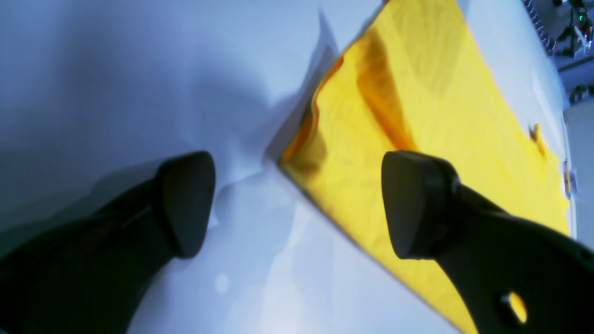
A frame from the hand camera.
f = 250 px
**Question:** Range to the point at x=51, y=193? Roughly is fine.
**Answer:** 9 centimeters

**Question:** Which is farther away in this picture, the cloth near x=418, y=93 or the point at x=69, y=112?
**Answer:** the cloth near x=418, y=93

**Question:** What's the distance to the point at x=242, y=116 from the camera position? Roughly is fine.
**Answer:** 14 centimeters

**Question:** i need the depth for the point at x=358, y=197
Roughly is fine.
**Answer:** 17 centimeters

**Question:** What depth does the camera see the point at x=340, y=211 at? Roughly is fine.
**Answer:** 16 centimeters

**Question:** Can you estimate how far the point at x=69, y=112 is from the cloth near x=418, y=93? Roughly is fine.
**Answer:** 27 centimeters

